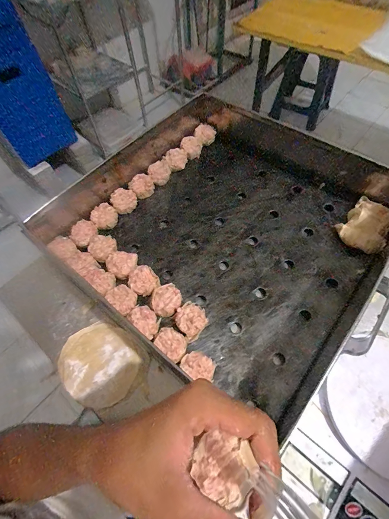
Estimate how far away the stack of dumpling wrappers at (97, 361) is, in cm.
33.5
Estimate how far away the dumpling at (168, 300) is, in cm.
35.5
